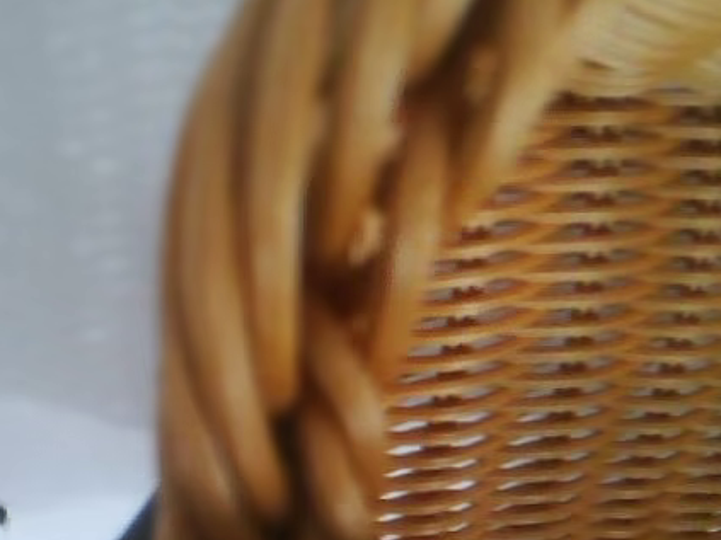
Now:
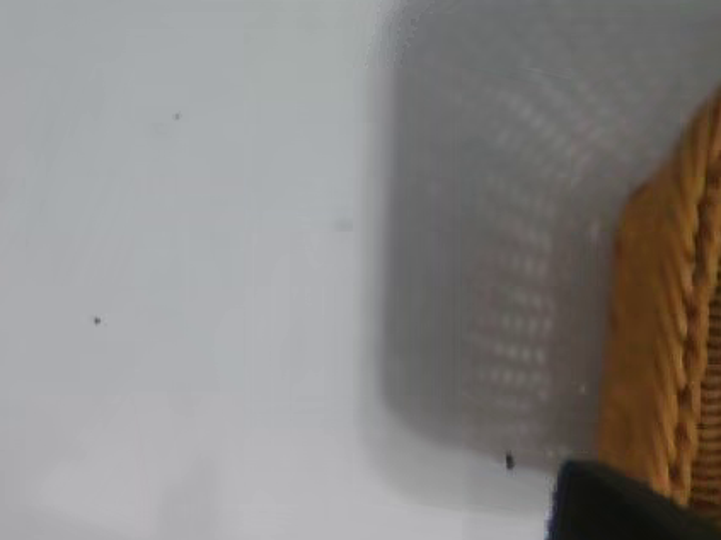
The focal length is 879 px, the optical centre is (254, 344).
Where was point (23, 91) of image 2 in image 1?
out of view
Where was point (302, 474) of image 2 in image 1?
out of view
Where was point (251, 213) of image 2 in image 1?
out of view
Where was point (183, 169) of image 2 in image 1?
out of view
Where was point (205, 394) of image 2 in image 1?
out of view
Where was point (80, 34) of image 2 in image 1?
out of view
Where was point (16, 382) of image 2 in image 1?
out of view
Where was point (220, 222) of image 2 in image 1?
out of view
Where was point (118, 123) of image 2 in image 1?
out of view
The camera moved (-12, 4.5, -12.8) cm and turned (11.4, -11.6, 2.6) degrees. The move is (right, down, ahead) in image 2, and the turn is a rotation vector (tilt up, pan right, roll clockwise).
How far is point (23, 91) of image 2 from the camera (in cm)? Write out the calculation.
In image 1: out of view, so can't triangulate
Depth ≈ 30.5 cm
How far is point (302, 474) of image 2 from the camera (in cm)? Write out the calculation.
In image 1: out of view, so can't triangulate
Depth ≈ 33.7 cm
